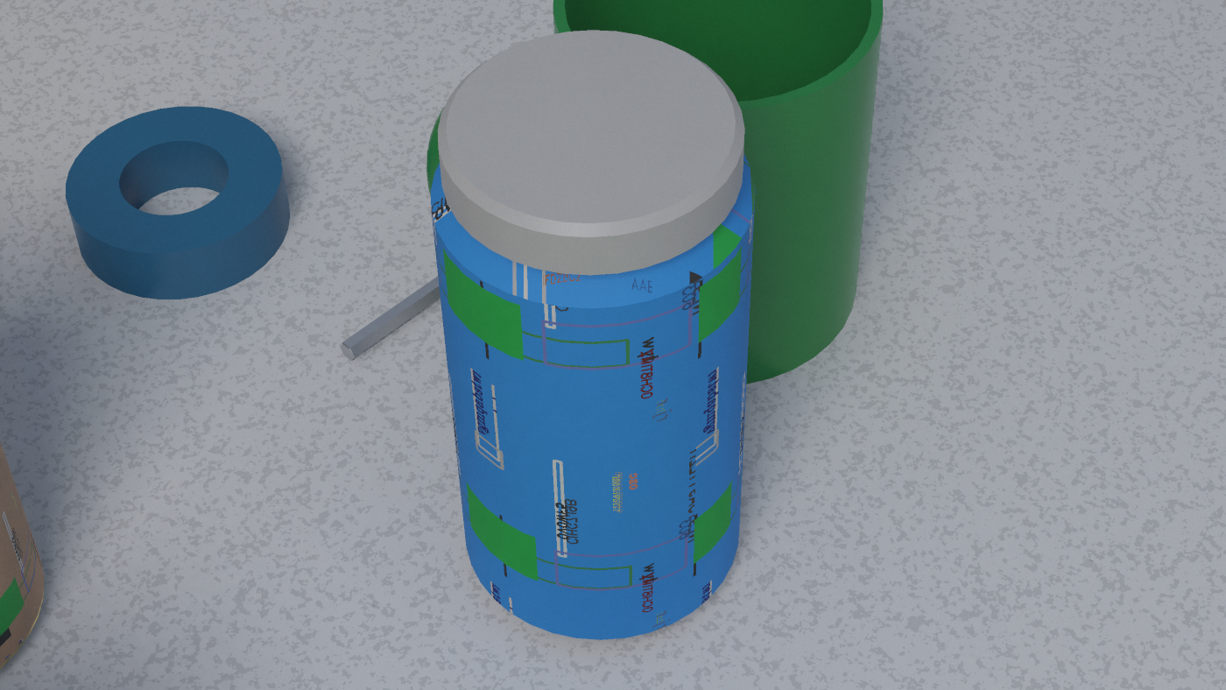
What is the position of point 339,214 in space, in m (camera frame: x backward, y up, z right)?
(-0.658, 0.039, -0.082)

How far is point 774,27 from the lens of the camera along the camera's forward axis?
0.614 meters

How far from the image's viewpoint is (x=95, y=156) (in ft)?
2.130

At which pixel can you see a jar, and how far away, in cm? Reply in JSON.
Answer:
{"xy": [596, 327], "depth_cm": 46.1}

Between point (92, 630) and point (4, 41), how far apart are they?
243 millimetres

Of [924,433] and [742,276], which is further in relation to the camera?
[924,433]

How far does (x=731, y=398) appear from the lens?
0.506 m

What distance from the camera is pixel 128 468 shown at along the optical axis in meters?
0.592

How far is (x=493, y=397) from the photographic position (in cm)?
49.0

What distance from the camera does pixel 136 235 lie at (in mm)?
626

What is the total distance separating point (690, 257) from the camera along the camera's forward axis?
462mm

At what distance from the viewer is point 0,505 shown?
0.522m

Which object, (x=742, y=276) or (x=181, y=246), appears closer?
(x=742, y=276)

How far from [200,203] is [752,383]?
0.180 meters

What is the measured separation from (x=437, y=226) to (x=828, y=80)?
0.121 metres

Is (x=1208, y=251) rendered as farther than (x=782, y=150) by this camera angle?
Yes

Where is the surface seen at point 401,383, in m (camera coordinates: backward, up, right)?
(-0.612, -0.011, -0.059)

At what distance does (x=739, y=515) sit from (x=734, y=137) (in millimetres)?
127
